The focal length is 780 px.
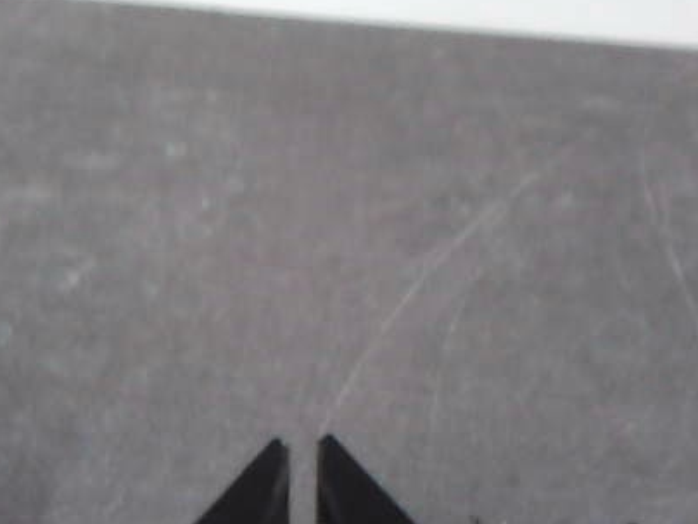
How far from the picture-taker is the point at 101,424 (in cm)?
27.2

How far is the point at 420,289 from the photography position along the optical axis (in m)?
0.368

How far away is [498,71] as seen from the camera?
63.4cm

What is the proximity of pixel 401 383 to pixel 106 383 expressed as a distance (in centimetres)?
11.5

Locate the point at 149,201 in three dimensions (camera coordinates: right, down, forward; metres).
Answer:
(-0.104, -0.032, 0.400)

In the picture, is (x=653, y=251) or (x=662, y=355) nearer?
(x=662, y=355)

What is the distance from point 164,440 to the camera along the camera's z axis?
0.886ft

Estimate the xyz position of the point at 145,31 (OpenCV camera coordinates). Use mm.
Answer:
(-160, -182, 611)

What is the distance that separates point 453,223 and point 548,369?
11.5 centimetres

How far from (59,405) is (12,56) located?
35.2 centimetres

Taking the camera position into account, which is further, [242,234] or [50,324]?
[242,234]

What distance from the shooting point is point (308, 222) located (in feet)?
1.326

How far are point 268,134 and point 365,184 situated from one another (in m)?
0.080

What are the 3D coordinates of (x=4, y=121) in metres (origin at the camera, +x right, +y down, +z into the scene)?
(-0.205, -0.084, 0.455)

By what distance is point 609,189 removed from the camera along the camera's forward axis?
0.479 meters

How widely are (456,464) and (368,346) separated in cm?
6.7

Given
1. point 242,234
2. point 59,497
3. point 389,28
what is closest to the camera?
point 59,497

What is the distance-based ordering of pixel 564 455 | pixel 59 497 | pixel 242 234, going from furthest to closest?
pixel 242 234, pixel 564 455, pixel 59 497

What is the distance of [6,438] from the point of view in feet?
0.855

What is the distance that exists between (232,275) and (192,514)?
133 millimetres

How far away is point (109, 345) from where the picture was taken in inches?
12.07

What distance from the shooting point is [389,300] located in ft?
1.170
